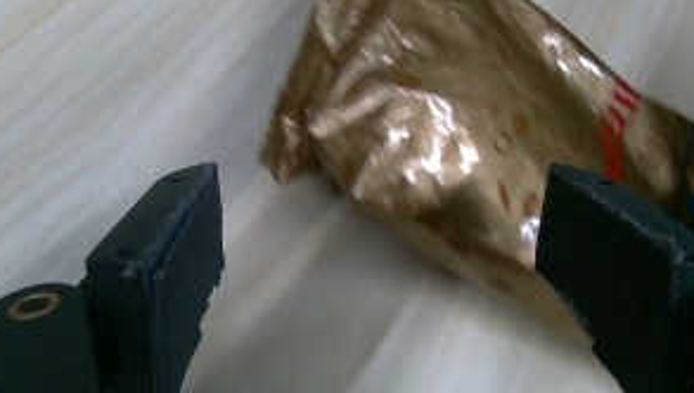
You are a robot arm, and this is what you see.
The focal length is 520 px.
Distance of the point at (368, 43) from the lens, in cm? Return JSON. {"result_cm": 13.0}
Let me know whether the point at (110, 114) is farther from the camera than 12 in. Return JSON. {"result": false}
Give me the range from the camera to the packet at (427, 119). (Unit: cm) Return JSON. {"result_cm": 12.6}
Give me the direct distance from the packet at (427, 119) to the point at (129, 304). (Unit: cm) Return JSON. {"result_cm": 8.4}
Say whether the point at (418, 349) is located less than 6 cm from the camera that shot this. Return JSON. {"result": false}
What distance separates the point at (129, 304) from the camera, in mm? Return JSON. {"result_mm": 66}
